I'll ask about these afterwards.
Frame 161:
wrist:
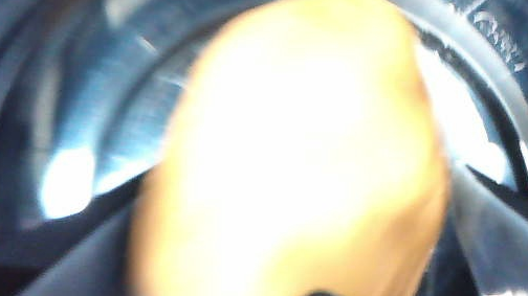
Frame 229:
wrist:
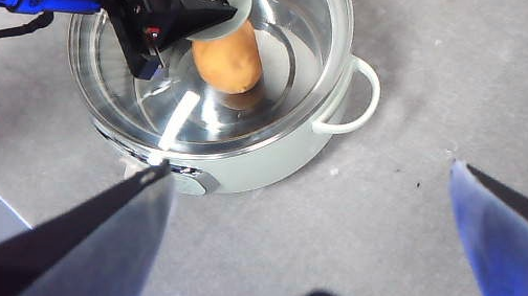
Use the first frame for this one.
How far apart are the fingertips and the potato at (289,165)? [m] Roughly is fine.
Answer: 0.05 m
